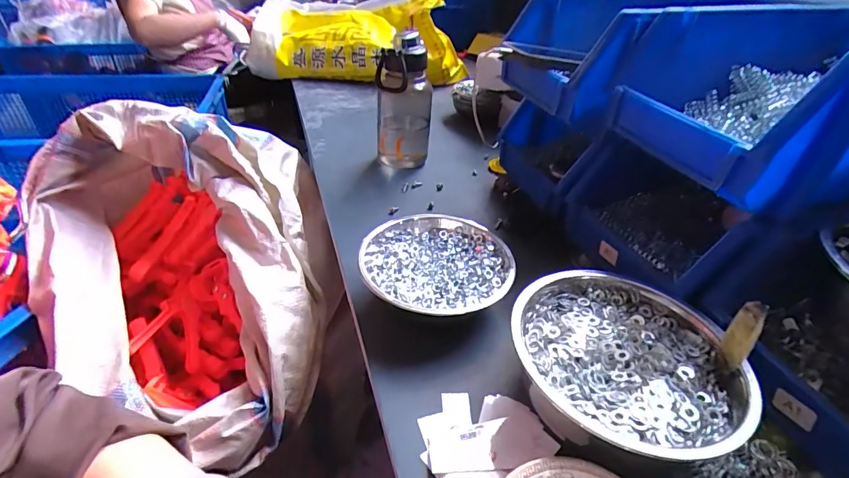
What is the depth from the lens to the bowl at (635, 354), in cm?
37.2
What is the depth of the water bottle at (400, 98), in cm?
72.2
